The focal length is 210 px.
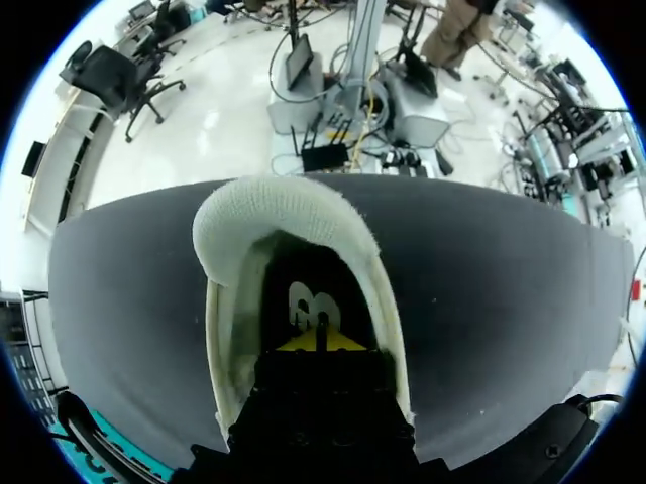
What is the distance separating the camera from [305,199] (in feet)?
0.225

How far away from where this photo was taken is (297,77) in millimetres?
618

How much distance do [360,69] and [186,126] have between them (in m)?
1.164

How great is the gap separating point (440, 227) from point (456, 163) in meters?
1.157

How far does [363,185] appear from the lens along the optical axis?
167 mm

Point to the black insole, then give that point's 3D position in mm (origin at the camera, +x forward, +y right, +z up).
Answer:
[304, 290], at (131, -12, -27)

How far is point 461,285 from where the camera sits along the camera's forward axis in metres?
0.153

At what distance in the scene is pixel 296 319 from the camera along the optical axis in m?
0.129

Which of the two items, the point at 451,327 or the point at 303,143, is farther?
the point at 303,143

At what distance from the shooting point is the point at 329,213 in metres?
0.070

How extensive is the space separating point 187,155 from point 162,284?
1237 millimetres

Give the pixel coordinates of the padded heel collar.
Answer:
(288, 214)

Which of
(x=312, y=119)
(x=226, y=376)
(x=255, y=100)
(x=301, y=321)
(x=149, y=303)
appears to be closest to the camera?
(x=226, y=376)

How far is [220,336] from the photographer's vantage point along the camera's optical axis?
0.259 feet

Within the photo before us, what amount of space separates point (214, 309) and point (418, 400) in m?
0.177

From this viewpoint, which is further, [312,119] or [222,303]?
[312,119]

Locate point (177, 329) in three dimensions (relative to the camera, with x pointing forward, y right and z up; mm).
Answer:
(147, -131, -73)

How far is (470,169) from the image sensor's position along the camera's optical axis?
984 mm

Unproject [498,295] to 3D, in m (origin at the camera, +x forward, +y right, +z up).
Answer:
(0.151, 0.168, -0.047)
